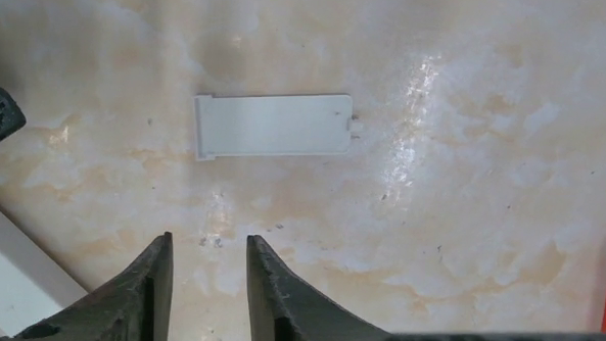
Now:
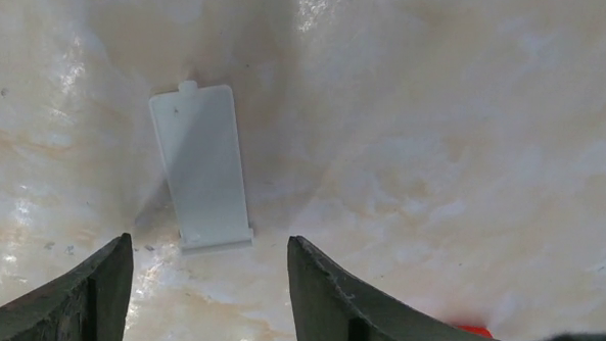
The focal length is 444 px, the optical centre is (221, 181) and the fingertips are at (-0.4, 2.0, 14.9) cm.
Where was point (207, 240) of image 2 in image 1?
[325, 206]
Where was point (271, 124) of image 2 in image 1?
[338, 85]
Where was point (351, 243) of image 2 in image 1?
[457, 177]
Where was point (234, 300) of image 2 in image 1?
[370, 267]
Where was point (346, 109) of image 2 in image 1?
[394, 53]
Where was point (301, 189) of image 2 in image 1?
[386, 135]
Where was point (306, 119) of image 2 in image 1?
[366, 72]
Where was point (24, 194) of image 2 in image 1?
[175, 200]
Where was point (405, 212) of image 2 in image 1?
[496, 130]
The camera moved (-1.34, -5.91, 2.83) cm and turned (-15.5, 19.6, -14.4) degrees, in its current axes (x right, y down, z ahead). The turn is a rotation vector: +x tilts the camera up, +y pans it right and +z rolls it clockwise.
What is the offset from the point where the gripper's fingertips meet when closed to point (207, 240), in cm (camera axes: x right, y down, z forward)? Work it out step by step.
Match in image 1: (325, 206)
Lens distortion: small
With the camera's turn undone = (325, 206) rotated by (15.5, -19.6, 14.4) degrees = (178, 91)
Shift in y = 91 - 240 = -149 px
Pixels from centre = 91 - 181 = -90 px
Depth = (focal length · move down - pixels from centre · move ahead) / shift = (444 · (-5.91) - (-90) · 2.83) / (-149) = (-2624.04 - (-254.7)) / (-149) = -2369.34 / (-149) = 15.9 cm
Right of the camera = (x - centre x) · depth / focal length = (207 - 221) · 15.9 / 444 = -0.5 cm
Down from the camera = (y - centre y) · depth / focal length = (240 - 181) · 15.9 / 444 = 2.1 cm
From the fingertips = (right, down, depth) - fingertips = (-0.5, 2.1, 15.9) - (-0.4, 2.0, 14.9) = (-0.1, 0.1, 1.0) cm
Between the fingers? maybe
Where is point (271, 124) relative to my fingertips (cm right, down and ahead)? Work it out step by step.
Match in image 1: (338, 85)
Lens distortion: small
With the camera's turn undone = (338, 85) rotated by (15.5, -19.6, 14.4) degrees = (225, -29)
Shift in y = -29 - 124 = -153 px
Pixels from centre = -29 - 181 = -210 px
Depth = (focal length · move down - pixels from centre · move ahead) / shift = (444 · (-5.91) - (-210) · 2.83) / (-153) = (-2624.04 - (-594.3)) / (-153) = -2029.74 / (-153) = 13.3 cm
Right of the camera = (x - centre x) · depth / focal length = (271 - 221) · 13.3 / 444 = 1.5 cm
Down from the camera = (y - centre y) · depth / focal length = (124 - 181) · 13.3 / 444 = -1.7 cm
From the fingertips = (right, down, depth) - fingertips = (1.5, -1.7, 13.3) - (-0.4, 2.0, 14.9) = (1.9, -3.7, -1.6) cm
Between the fingers? no
